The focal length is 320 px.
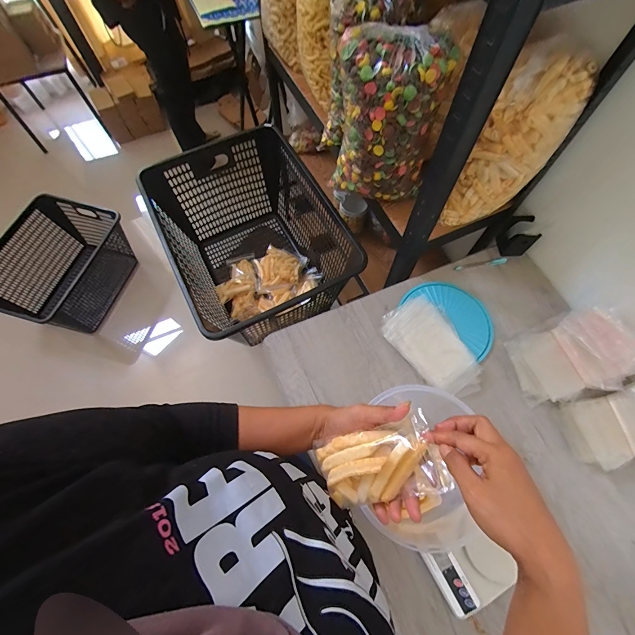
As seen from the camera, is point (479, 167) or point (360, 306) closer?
point (479, 167)

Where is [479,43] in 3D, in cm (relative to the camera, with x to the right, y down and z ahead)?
(18.8, -31.8, 37.4)

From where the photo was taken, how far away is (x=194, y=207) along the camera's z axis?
106.5 centimetres

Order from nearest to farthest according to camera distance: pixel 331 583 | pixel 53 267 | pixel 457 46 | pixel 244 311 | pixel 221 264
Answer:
pixel 331 583, pixel 457 46, pixel 244 311, pixel 221 264, pixel 53 267

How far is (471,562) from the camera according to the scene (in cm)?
54.0

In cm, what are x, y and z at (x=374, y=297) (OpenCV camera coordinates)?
(13.8, -4.9, 77.8)

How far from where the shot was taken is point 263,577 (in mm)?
226

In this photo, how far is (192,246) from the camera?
3.582 feet

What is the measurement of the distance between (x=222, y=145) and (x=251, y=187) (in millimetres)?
168

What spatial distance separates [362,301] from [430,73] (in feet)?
1.443

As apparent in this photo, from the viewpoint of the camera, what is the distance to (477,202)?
0.668 m

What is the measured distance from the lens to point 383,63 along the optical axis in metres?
0.512

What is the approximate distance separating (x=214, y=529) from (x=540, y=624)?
9.97 inches

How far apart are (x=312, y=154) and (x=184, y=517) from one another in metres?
1.343

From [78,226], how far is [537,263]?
1889 mm

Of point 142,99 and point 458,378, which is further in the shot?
point 142,99

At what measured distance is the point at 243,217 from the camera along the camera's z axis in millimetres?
1182

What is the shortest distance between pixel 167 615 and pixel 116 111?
2.535m

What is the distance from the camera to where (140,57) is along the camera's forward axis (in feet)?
6.573

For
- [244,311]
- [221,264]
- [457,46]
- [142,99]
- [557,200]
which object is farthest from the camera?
[142,99]

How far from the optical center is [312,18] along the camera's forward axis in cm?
70.8

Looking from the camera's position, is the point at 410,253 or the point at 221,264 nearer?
the point at 410,253

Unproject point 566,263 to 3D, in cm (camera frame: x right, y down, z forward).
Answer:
(55.7, -12.1, 71.8)
